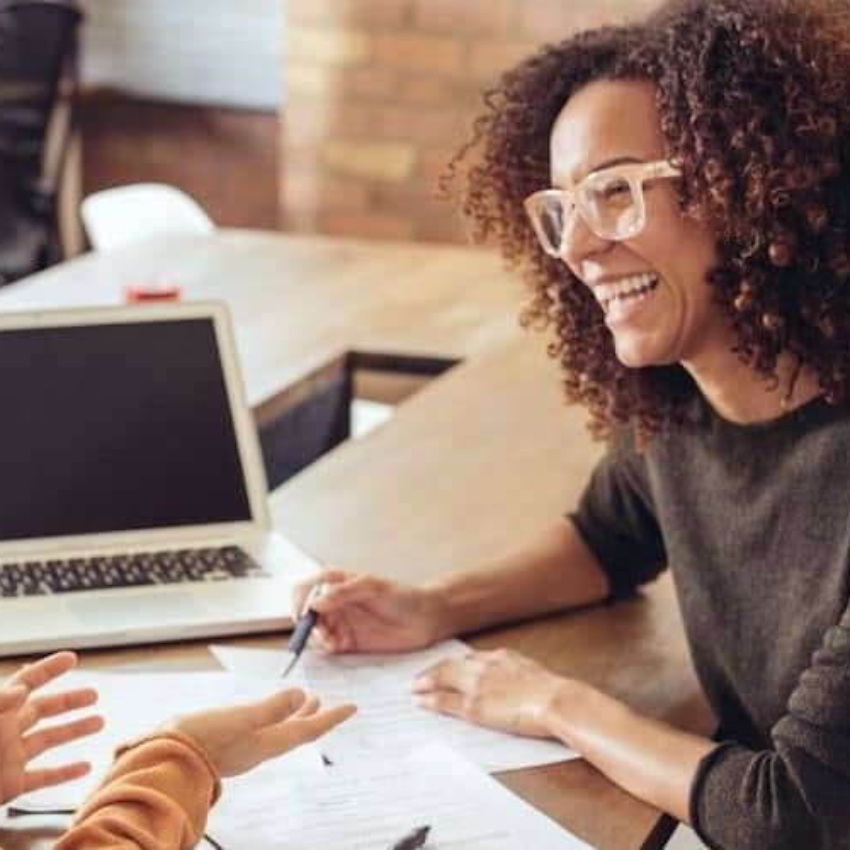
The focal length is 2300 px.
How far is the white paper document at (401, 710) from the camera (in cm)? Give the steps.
Edges: (212, 650), (576, 756)
Physical size ≈ 28.7 cm
Size in the image = √((576 − 212)² + (756 − 650)²) = 379 px
Depth = focal length × physical size / size in the image = 2300 × 28.7 / 379 = 174.2 cm
